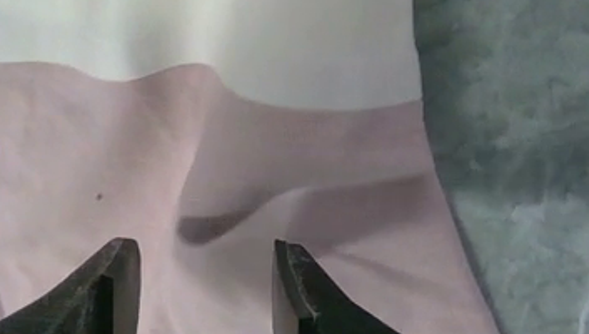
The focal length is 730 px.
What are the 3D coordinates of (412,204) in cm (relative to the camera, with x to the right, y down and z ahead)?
(2.4, 0.8, 15.5)

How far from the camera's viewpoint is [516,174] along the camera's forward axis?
0.143 meters

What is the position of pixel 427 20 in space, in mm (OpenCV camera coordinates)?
(23, -26, 132)

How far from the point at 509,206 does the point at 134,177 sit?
8.9 centimetres

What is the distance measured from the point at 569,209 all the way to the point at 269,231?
6.7cm

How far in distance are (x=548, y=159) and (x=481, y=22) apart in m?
0.030

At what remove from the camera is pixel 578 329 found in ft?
0.520

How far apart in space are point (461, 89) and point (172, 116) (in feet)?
0.213

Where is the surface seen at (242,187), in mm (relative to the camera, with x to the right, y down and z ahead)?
(-12, 5, 168)

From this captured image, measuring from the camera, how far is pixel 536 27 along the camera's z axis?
0.126 m

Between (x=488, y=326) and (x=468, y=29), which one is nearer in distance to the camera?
(x=468, y=29)

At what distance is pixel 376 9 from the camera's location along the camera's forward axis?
0.133 metres

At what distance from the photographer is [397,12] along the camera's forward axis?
133mm

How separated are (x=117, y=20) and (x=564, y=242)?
10.3cm

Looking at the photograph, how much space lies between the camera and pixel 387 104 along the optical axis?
143 millimetres

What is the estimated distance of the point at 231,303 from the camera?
0.194 m

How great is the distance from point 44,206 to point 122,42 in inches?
2.59

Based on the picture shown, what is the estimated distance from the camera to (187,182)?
0.569ft

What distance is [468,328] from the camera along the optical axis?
16.9 cm
